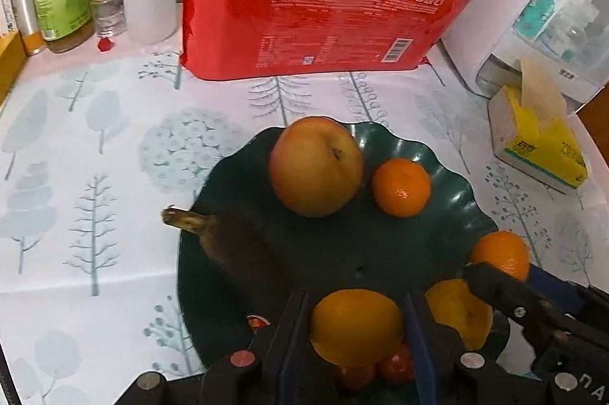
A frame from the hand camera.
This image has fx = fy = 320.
Question: Suppose the yellow lemon seen at x=463, y=316 gets carried past the apple seen at x=315, y=172 to its far side. Would it go left or right across the image?
Answer: Left

Question: Does the yellow-orange fruit seen at x=357, y=326 fall short of being as far from the camera as the dark banana seen at x=240, y=252?
Answer: Yes

Question: Looking from the camera, where would a wedge on the apple seen at x=315, y=172 stop it from drifting sideways into the yellow lemon seen at x=463, y=316, left or right?
Answer: Right

